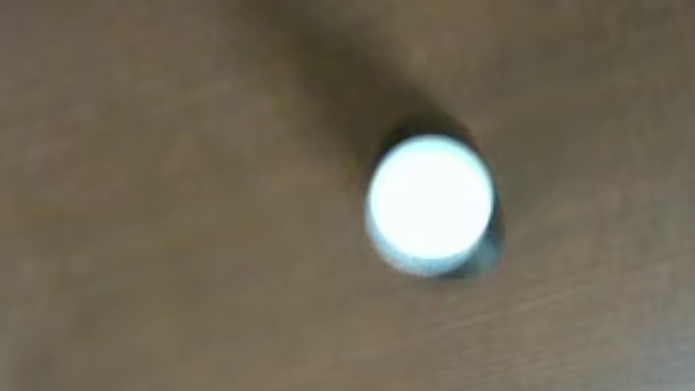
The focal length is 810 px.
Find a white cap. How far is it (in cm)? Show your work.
Pixel: (429, 200)
Opposite edges: (430, 135), (430, 275)
Apparent size = 275 − 135 = 140 px
True size ≈ 3.4 cm
Distance = focal length × true size / apparent size = 810 × 3.4 / 140 = 19.7 cm
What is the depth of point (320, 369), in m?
0.32
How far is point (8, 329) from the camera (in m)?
0.32
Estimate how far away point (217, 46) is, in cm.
30.0
